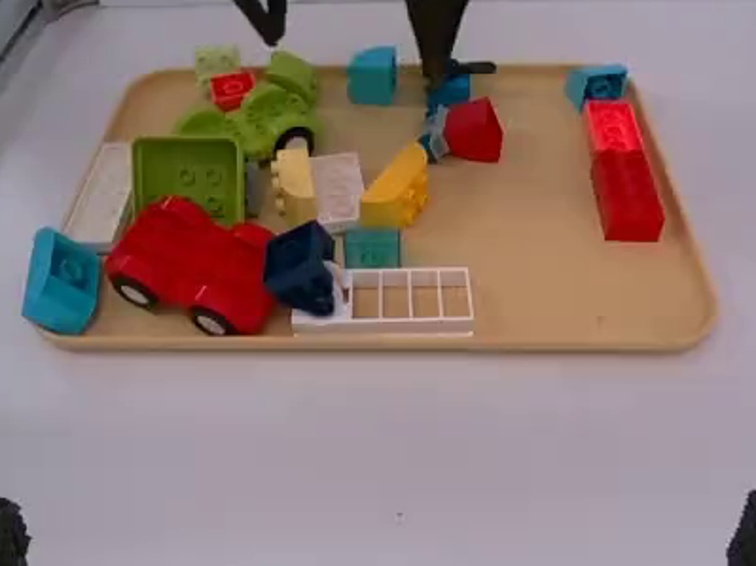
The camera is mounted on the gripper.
Shove the yellow block at (396, 197) away from the red car: does it go left or right in this picture?

right

To have a horizontal scan of the image reach the red car only after the yellow block at (396, 197), should it begin at the right or left edge?

right

